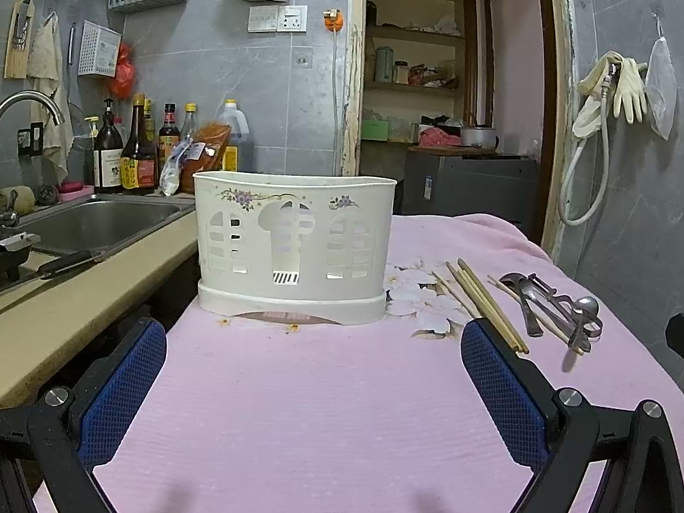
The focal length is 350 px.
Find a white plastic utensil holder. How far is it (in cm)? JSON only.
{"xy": [290, 249], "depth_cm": 29.8}
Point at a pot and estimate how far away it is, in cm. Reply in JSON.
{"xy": [474, 136], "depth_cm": 156.0}
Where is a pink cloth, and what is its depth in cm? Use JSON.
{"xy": [278, 450], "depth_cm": 16.8}
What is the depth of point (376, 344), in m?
0.28
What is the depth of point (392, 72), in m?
2.09
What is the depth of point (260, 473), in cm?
15.0
